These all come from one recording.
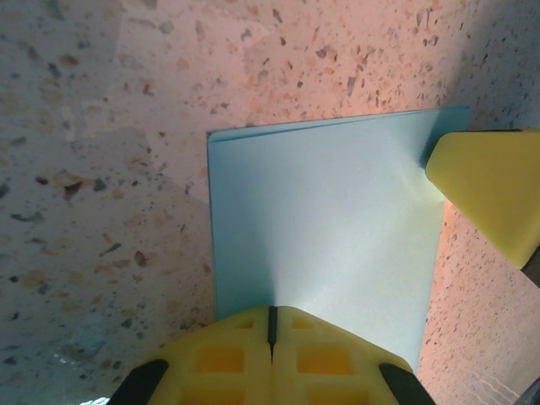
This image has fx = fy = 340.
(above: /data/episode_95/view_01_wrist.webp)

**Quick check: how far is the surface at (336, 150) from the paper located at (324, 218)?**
1.9 centimetres

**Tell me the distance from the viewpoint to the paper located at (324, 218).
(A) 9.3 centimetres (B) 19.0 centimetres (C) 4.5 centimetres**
(A)

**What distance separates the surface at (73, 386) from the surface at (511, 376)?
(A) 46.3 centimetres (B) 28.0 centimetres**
(A)

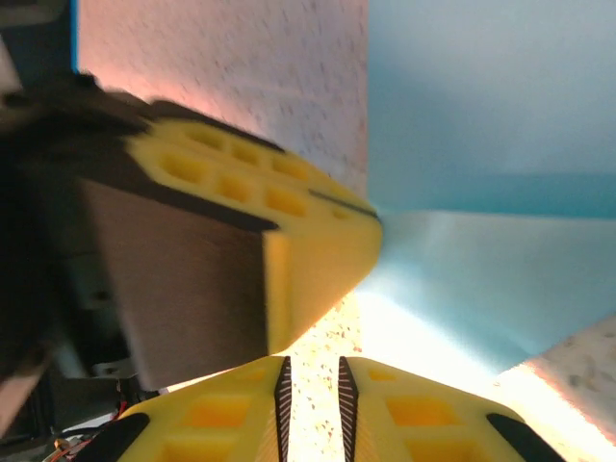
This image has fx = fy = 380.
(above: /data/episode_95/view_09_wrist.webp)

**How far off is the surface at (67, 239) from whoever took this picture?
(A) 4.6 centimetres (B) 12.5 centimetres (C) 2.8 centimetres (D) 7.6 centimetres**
(D)

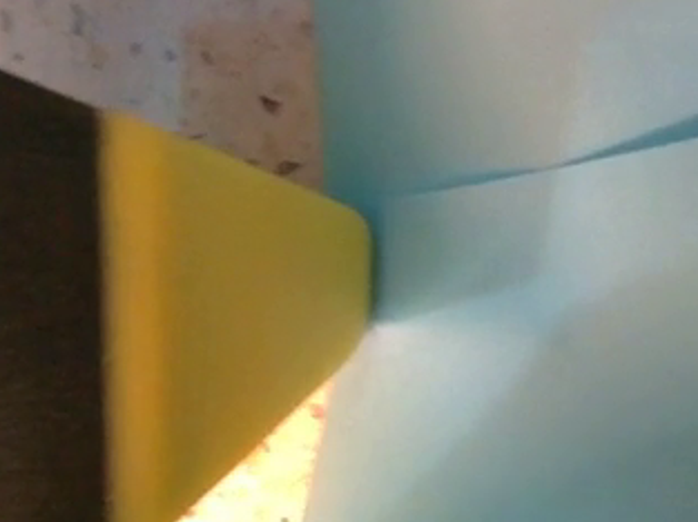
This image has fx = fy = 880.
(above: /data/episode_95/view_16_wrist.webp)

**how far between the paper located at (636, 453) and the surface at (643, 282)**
1.5 centimetres

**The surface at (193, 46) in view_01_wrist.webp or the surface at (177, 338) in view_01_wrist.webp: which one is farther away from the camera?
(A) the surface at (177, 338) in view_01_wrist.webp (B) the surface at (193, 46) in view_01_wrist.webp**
(A)

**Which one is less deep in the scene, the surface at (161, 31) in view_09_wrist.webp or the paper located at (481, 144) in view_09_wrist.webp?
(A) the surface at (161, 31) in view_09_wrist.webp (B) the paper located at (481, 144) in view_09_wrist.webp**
(B)

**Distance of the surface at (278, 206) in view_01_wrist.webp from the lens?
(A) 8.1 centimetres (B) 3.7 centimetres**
(A)

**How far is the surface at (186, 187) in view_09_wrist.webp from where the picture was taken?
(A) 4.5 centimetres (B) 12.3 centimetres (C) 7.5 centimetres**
(C)

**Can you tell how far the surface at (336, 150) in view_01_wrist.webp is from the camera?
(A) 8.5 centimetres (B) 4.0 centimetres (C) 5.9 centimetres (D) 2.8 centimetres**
(A)

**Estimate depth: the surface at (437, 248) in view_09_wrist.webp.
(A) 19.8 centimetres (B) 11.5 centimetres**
(B)

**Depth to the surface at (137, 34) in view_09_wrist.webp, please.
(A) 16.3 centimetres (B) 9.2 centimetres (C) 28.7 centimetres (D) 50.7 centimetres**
(C)

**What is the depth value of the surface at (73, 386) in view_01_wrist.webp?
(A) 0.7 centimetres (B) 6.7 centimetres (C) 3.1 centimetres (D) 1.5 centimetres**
(B)

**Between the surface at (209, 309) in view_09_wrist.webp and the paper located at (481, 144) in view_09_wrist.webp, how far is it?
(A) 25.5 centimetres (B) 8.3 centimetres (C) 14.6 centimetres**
(B)

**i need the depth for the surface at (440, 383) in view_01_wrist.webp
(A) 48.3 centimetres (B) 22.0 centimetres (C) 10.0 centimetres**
(B)

